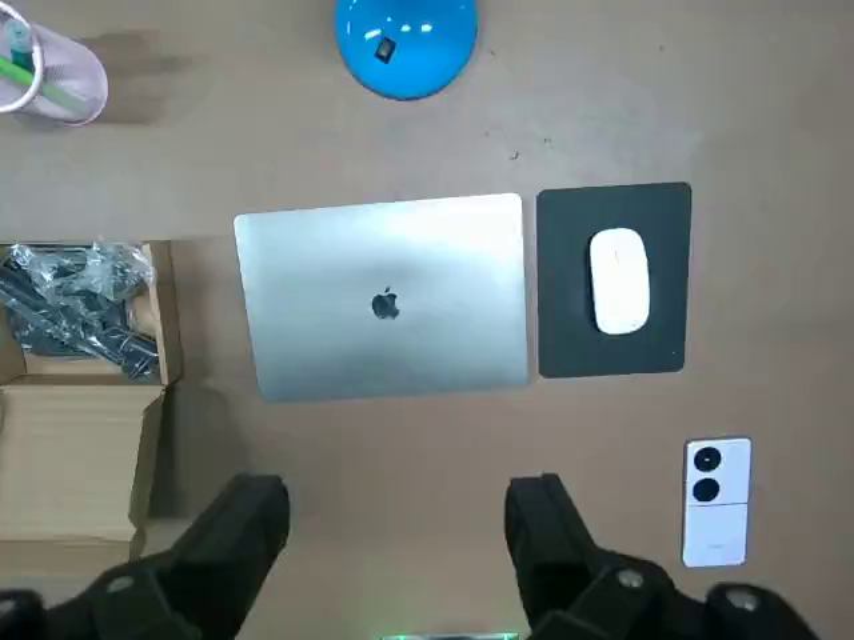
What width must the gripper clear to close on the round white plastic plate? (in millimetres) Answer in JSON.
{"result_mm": null}
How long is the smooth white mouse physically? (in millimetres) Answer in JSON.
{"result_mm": 112}
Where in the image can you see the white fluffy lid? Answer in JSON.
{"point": null}
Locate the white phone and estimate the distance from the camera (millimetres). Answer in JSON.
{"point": [717, 500], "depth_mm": 612}
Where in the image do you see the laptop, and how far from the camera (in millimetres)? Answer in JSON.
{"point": [384, 299], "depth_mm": 566}
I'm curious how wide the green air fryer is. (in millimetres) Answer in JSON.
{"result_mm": null}
